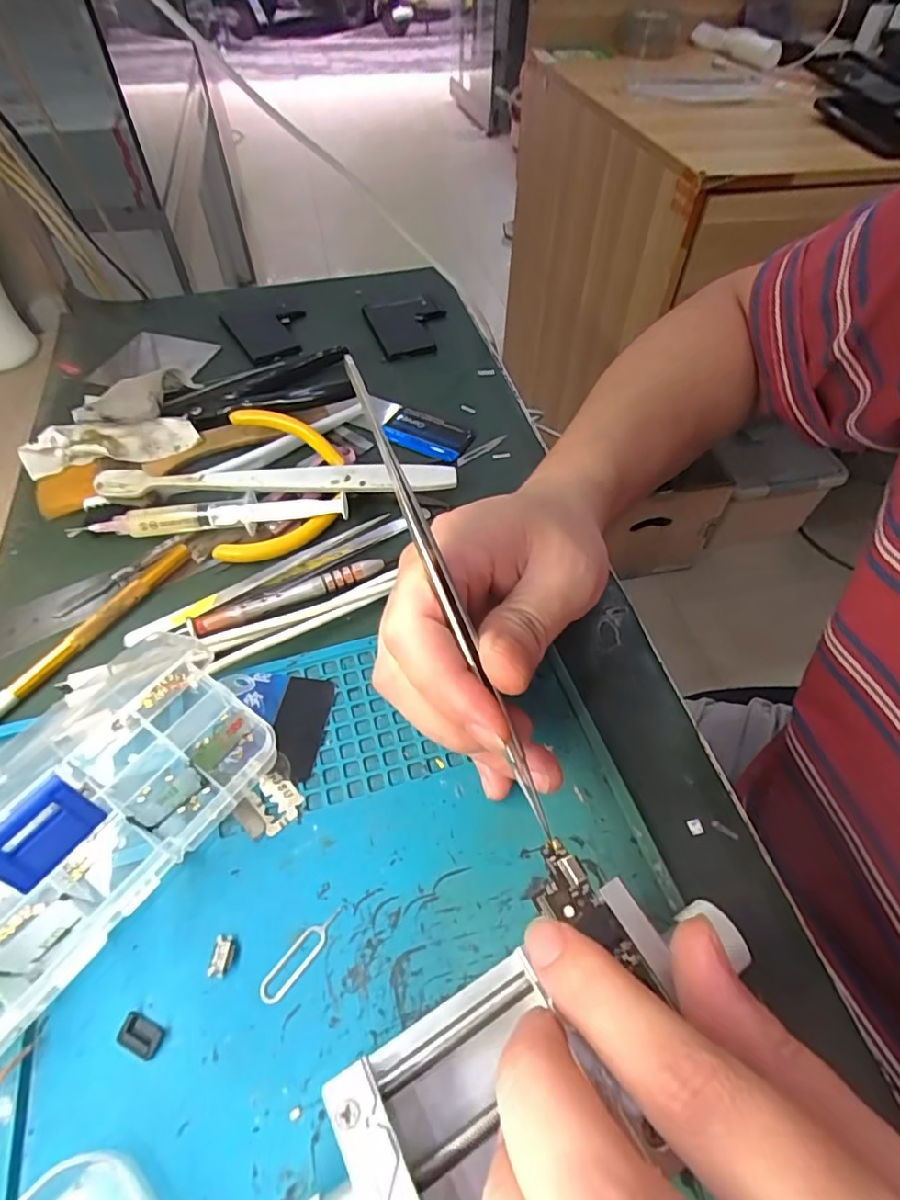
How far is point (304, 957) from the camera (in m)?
0.181
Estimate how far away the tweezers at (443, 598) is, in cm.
17.0
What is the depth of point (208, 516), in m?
0.283
